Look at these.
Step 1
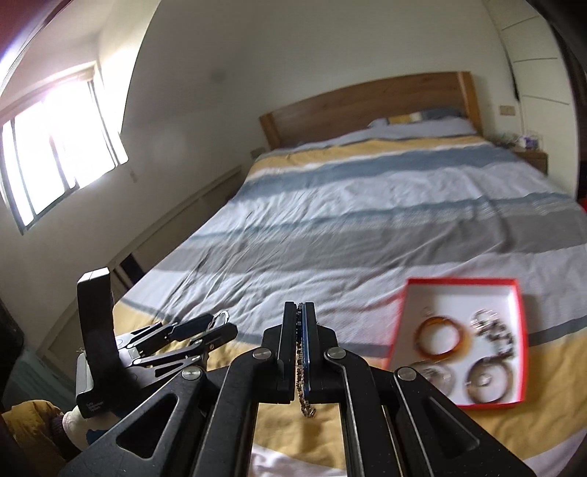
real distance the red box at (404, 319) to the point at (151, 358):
0.340 m.
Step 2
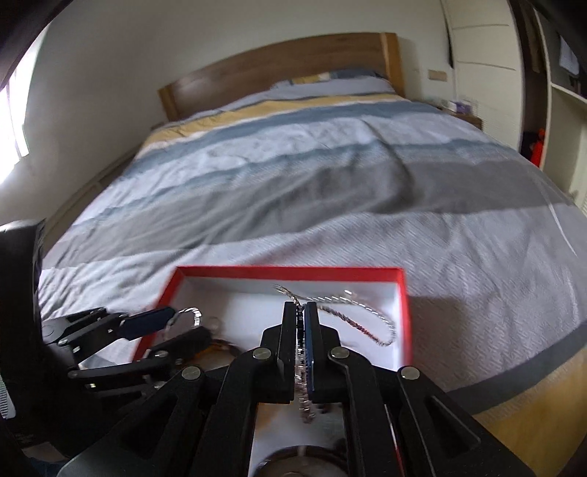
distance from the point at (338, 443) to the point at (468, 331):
0.124 m.
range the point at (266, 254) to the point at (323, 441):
0.183 m.
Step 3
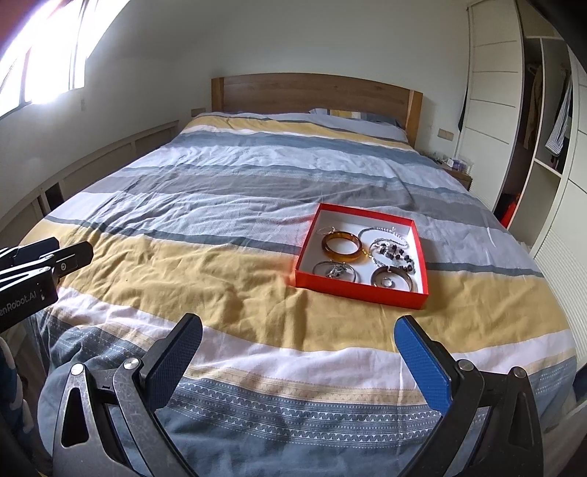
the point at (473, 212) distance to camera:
0.576 m.
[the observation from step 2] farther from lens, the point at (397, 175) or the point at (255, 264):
The point at (397, 175).
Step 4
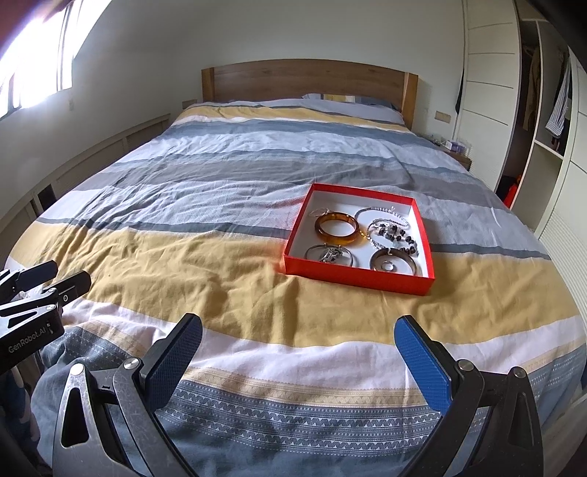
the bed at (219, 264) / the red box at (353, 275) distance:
0.182 m.
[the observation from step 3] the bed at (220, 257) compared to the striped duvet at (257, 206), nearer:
The bed.
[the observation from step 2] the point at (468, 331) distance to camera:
0.129 m.
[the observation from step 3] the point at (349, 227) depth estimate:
0.466 m.
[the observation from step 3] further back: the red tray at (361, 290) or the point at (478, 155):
The point at (478, 155).
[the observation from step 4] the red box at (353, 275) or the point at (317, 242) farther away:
The point at (317, 242).
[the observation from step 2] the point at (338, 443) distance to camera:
0.104 m.
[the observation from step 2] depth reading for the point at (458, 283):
0.159 m.
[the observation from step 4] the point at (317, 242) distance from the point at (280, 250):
0.061 m.
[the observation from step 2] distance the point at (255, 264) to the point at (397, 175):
0.231 m.
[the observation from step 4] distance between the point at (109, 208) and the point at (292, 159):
0.538 m.
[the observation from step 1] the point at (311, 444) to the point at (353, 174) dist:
1.008 m.
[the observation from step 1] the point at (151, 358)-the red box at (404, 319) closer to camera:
The point at (151, 358).
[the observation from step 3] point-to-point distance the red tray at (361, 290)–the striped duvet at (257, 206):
0.320 m.
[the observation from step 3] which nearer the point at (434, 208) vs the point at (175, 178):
The point at (434, 208).
